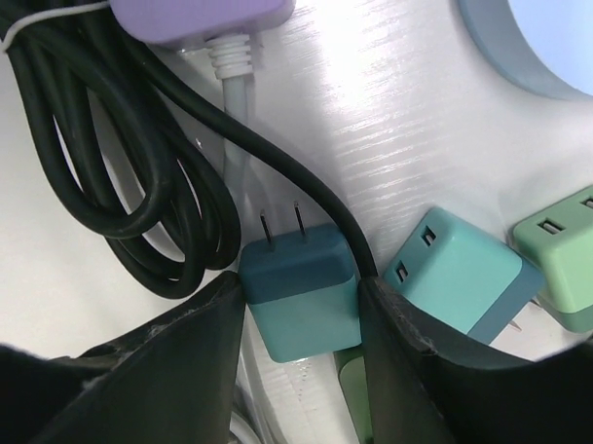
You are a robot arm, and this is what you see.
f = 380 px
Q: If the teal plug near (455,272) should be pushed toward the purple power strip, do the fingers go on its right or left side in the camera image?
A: Right
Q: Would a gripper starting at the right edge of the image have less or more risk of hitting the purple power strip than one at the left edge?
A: Less
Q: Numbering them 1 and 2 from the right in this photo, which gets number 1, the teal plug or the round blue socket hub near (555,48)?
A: The round blue socket hub
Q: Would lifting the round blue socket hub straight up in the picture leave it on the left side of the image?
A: No
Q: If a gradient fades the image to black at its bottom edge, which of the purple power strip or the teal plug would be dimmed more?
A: The teal plug
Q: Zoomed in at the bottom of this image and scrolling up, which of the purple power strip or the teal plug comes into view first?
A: The teal plug
